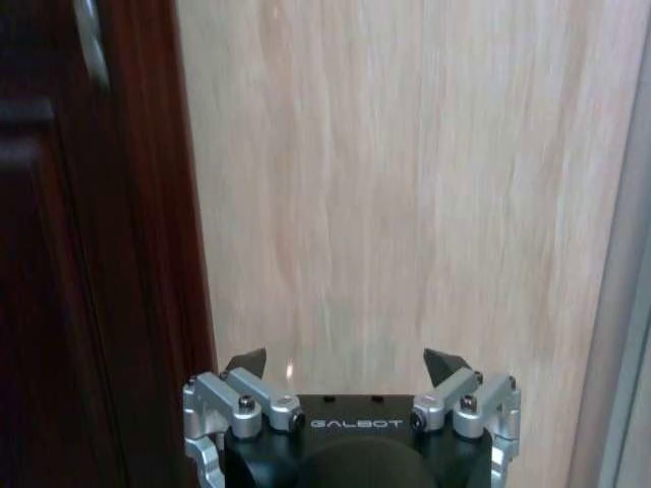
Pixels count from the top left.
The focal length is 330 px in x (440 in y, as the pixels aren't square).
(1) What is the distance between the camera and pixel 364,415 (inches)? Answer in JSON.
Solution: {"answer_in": 5.6}
